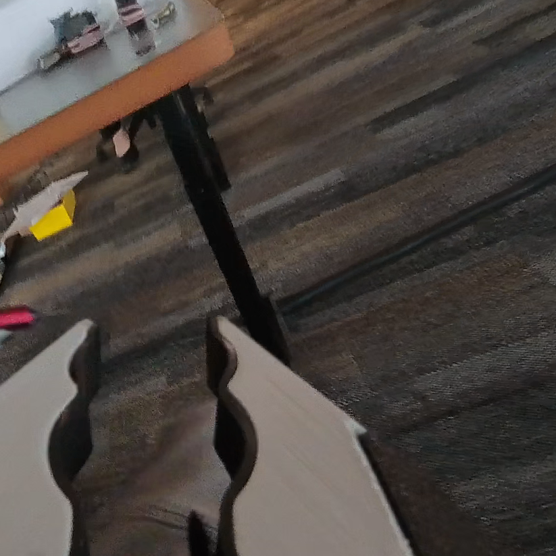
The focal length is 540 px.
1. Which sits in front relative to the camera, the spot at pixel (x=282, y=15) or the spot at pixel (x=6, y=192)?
the spot at pixel (x=6, y=192)
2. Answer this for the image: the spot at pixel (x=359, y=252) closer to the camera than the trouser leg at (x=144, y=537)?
no
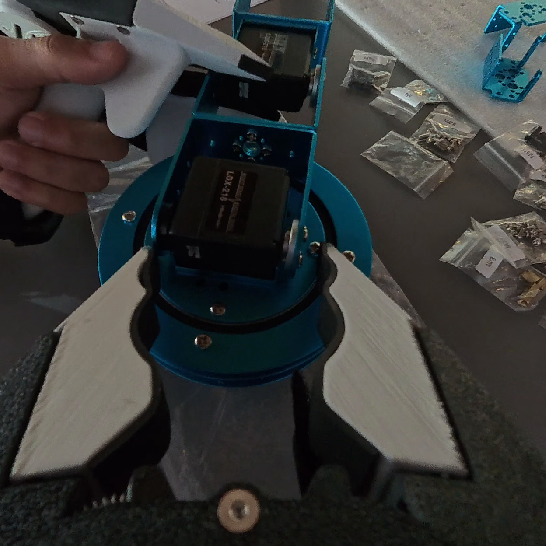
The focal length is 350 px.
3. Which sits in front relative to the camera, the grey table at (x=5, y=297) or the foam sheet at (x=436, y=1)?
the grey table
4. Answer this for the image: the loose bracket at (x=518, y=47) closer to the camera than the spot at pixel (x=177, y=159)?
no
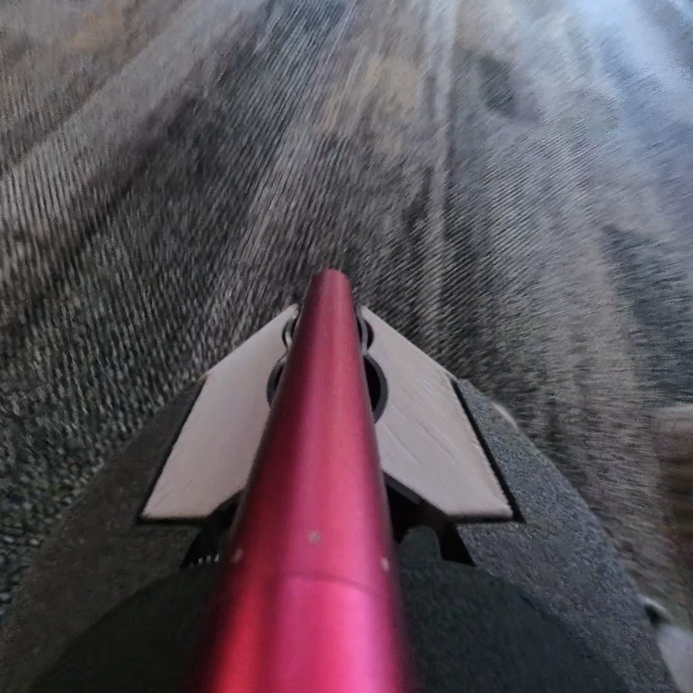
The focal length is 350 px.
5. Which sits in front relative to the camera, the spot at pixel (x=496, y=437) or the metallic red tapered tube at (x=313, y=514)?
the metallic red tapered tube at (x=313, y=514)
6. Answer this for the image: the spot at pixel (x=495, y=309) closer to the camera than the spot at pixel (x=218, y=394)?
no
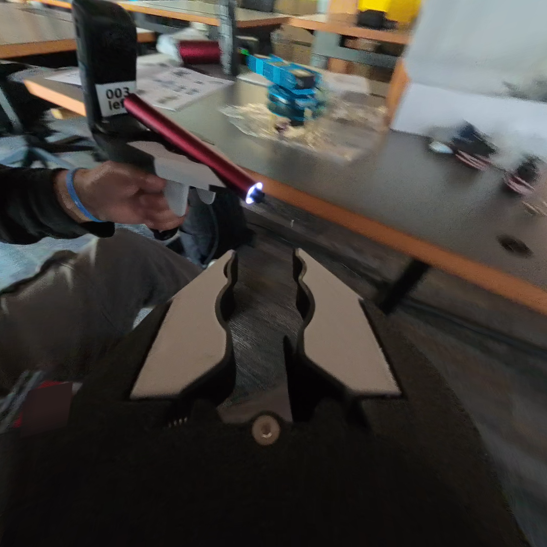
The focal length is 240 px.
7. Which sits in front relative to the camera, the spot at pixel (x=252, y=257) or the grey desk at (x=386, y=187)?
the grey desk at (x=386, y=187)
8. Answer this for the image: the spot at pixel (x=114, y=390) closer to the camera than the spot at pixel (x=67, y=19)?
yes
